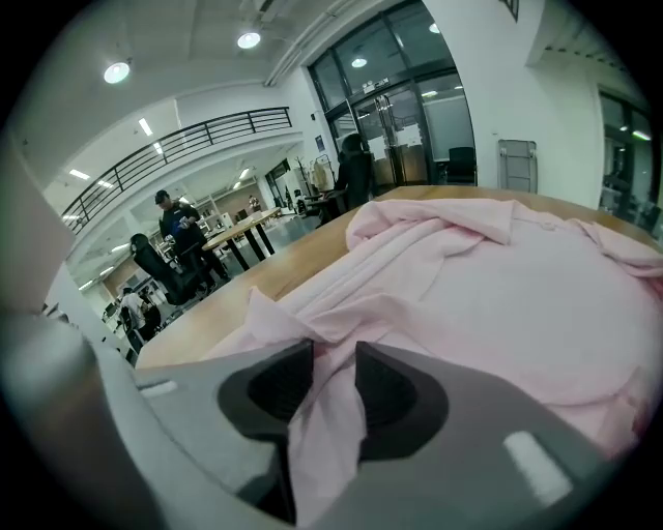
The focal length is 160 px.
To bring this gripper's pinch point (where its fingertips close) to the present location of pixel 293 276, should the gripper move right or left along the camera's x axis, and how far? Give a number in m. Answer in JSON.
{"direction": "left", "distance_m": 0.056}

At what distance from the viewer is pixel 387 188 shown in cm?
380.4

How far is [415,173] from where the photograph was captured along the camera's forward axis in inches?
119.85

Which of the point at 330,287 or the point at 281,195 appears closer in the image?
the point at 330,287

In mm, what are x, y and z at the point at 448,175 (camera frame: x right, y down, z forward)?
(2165, -1710, 2314)

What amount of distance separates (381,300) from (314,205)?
1341mm

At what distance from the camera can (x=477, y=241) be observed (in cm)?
15.3

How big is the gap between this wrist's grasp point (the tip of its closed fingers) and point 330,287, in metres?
0.053

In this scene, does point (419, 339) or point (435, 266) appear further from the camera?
point (435, 266)

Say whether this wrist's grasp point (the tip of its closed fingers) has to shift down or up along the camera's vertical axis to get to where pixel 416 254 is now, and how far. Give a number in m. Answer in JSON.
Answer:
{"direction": "up", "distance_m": 0.066}

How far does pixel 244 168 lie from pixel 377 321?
259.12 inches

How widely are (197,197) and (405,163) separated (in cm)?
645.8

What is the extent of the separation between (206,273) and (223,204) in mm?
4577

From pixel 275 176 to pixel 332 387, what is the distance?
640.5cm

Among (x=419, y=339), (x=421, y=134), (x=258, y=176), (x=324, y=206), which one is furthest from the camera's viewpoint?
(x=258, y=176)

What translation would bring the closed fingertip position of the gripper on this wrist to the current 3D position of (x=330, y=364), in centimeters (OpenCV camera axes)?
(0.5, 1.9, -0.5)

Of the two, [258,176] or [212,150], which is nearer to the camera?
[212,150]

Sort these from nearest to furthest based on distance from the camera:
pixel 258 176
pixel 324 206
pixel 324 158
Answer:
pixel 324 206, pixel 324 158, pixel 258 176

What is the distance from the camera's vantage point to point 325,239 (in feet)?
1.089

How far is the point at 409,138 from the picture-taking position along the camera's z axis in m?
2.634

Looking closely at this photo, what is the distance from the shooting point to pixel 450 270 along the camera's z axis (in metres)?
0.132

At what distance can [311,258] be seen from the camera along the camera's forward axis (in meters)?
0.278

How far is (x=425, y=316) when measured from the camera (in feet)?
0.319

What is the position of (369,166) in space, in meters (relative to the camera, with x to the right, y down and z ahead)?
(0.330, -0.918, 1.276)

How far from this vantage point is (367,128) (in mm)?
3105

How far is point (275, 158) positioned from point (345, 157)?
217.31 inches

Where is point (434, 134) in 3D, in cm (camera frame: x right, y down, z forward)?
(204.0, -266.2, 225.2)
